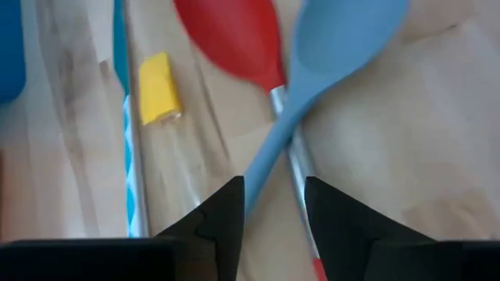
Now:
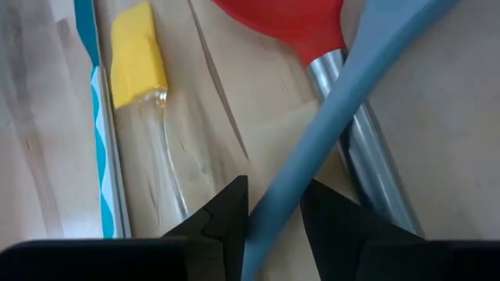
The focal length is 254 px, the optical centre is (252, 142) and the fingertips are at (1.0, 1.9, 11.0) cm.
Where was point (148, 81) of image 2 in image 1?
[167, 106]
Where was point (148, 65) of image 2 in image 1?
[167, 95]
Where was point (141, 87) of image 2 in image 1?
[162, 110]
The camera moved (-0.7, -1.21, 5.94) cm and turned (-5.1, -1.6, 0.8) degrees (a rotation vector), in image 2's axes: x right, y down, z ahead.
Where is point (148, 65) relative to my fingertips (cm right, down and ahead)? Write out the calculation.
In image 1: (167, 95)
Lens distortion: small
Corrected for the turn = (167, 95) rotated by (5.1, 1.6, -0.8) degrees = (172, 73)
Parallax in x = 172 - 148 = 24 px
Pixels from centre = 172 - 252 = -80 px
Depth = (focal length × move right - pixels from centre × move ahead) / parallax = (254 × (-0.7) - (-80) × 5.94) / 24 = (-177.8 - (-475.2)) / 24 = 297.4 / 24 = 12.4 cm
Right of the camera = (x - centre x) × depth / focal length = (148 - 252) × 12.4 / 254 = -5.1 cm
Down from the camera = (y - centre y) × depth / focal length = (65 - 142) × 12.4 / 254 = -3.8 cm
Offset = (right, down, depth) - fingertips = (-5.1, -3.8, 12.4) - (1.0, 1.9, 11.0) = (-6.1, -5.7, 1.4) cm
Would closing now pinch that exact spot? no
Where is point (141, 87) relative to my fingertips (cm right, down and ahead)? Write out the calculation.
In image 1: (162, 110)
Lens distortion: small
Corrected for the turn = (162, 110) rotated by (5.1, 1.6, -0.8) degrees = (168, 88)
Parallax in x = 168 - 141 = 27 px
Pixels from centre = 168 - 252 = -84 px
Depth = (focal length × move right - pixels from centre × move ahead) / parallax = (254 × (-0.7) - (-84) × 5.94) / 27 = (-177.8 - (-498.96)) / 27 = 321.16 / 27 = 11.9 cm
Right of the camera = (x - centre x) × depth / focal length = (141 - 252) × 11.9 / 254 = -5.2 cm
Down from the camera = (y - centre y) × depth / focal length = (87 - 142) × 11.9 / 254 = -2.6 cm
Offset = (right, down, depth) - fingertips = (-5.2, -2.6, 11.9) - (1.0, 1.9, 11.0) = (-6.2, -4.5, 0.9) cm
Would closing now pinch that exact spot? no
